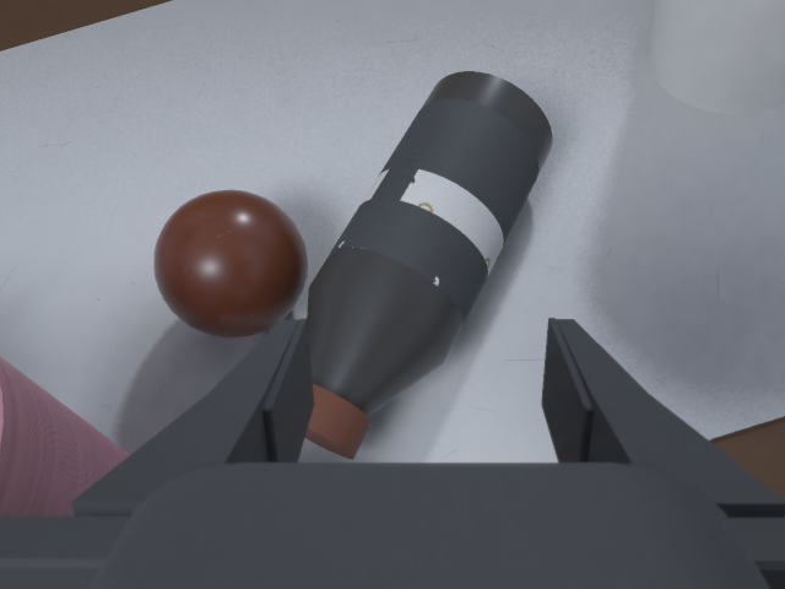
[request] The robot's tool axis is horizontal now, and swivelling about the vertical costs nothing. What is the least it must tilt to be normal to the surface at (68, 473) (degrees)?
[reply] 6
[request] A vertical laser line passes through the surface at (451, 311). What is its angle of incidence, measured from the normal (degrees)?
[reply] 69
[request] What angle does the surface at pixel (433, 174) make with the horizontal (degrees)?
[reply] 4
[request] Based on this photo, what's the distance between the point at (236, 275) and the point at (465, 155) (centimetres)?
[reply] 9
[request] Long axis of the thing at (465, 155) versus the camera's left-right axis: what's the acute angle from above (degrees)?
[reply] 62
